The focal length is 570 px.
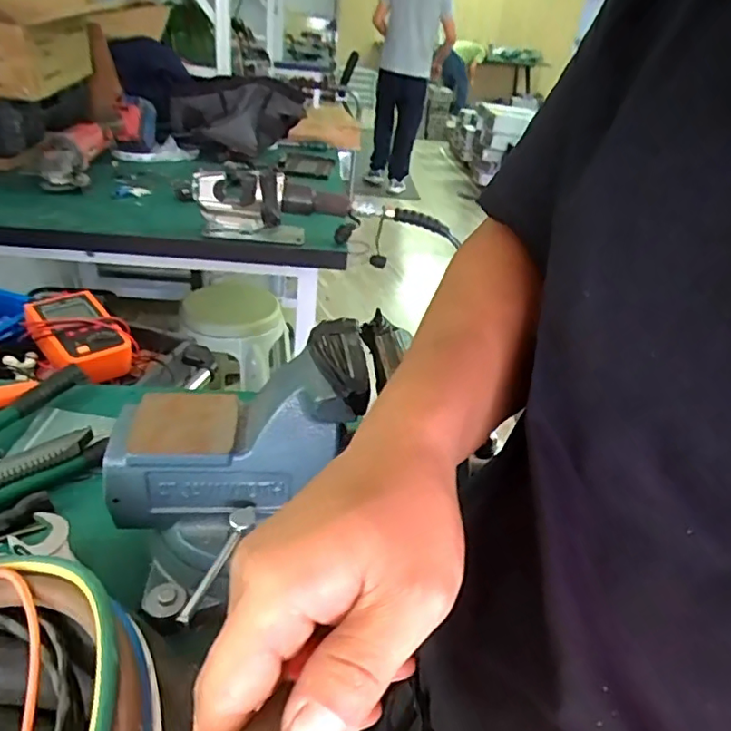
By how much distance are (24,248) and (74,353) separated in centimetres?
36.4

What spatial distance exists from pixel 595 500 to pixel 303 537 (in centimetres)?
11.9

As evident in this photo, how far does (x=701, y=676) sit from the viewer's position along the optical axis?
0.18 m

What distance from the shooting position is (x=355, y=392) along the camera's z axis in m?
0.39

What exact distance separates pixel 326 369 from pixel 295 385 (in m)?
0.03

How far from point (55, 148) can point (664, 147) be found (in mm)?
1321

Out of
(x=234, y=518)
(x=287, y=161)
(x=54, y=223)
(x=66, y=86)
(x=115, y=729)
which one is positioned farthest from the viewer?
(x=287, y=161)

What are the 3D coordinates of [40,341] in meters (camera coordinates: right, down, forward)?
(-0.504, -0.037, 0.888)

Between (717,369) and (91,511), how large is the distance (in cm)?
52.2

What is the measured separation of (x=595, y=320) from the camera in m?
0.22

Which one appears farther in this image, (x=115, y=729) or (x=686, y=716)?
(x=115, y=729)

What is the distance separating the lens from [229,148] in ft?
5.36

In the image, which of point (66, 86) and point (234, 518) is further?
point (66, 86)

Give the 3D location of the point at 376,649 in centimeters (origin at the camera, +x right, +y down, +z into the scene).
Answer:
(0.3, 8.5, 17.2)

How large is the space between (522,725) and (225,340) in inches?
58.22

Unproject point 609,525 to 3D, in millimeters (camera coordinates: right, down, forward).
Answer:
(93, 61, 218)

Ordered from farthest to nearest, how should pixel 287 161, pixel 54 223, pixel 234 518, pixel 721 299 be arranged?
pixel 287 161, pixel 54 223, pixel 234 518, pixel 721 299

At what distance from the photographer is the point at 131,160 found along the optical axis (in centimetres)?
150.6

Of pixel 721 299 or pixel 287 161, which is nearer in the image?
pixel 721 299

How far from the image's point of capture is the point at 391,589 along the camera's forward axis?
0.583 feet

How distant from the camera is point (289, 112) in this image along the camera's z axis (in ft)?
6.38

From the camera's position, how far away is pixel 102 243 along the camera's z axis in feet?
3.58

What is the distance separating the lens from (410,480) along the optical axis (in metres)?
0.20
